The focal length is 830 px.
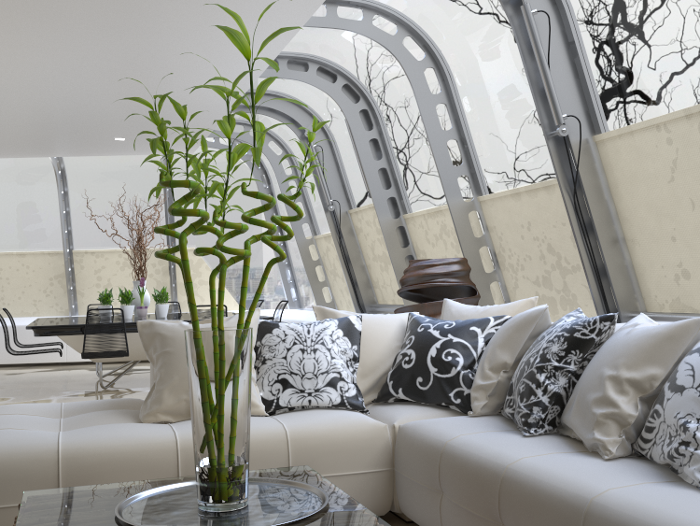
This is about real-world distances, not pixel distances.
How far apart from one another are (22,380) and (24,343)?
2.09 metres

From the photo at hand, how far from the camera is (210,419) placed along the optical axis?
2341 millimetres

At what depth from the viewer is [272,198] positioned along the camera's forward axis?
2.49 m

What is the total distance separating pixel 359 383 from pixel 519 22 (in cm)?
249

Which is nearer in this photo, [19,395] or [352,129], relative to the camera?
[352,129]

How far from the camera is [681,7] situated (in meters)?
4.25

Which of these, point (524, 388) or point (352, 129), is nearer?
point (524, 388)

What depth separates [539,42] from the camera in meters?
4.96

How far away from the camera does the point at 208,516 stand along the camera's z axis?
7.56 ft

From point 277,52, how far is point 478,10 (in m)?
1.61

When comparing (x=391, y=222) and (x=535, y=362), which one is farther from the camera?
(x=391, y=222)

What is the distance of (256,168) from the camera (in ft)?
40.0

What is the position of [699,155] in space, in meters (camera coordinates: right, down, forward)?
(1.80, -0.55, 4.35)

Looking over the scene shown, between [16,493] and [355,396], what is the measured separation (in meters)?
1.51

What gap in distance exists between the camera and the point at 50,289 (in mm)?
12500

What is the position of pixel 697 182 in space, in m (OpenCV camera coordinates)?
(1.82, -0.42, 4.43)

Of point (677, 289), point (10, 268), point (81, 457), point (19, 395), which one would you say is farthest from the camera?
point (10, 268)

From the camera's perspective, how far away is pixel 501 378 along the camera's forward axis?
3496mm

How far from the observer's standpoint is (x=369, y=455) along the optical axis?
11.6 feet

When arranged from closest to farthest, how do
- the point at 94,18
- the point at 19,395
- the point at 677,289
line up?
the point at 677,289 < the point at 94,18 < the point at 19,395

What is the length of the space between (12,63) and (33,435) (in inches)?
162

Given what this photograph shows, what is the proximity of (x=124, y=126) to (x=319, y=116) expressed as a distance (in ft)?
7.14

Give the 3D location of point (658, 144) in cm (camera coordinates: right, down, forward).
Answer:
(168, -65, 460)
